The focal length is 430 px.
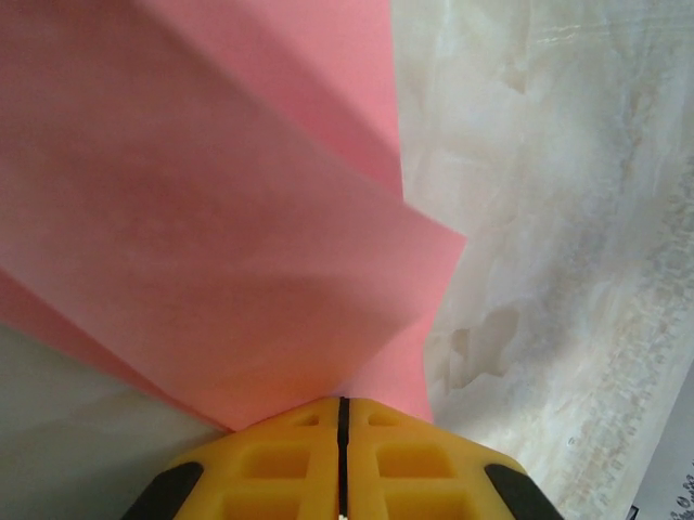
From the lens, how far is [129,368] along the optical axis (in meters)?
0.061

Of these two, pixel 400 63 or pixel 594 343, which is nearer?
pixel 400 63

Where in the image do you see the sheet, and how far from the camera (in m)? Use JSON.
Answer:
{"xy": [217, 237], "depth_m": 0.065}

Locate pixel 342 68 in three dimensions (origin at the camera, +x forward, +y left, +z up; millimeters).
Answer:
(70, 0, 32)

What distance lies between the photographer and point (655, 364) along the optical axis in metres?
0.355

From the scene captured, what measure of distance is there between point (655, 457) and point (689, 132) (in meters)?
0.594

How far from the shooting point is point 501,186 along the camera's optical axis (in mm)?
113

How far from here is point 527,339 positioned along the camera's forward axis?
0.156 metres

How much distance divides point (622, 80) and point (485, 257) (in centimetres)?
8.8

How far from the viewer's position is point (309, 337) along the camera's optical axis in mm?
84

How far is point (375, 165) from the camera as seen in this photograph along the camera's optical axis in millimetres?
82

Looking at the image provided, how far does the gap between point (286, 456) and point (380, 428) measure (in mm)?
17

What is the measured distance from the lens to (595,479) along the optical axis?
1.081 feet

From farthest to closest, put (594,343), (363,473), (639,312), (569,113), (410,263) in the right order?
(639,312) → (594,343) → (569,113) → (410,263) → (363,473)

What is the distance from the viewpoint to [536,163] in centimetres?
12.2

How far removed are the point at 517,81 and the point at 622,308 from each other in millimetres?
185

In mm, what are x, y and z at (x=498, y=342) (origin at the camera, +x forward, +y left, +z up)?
(140, -52, -26)

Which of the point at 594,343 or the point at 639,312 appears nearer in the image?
the point at 594,343
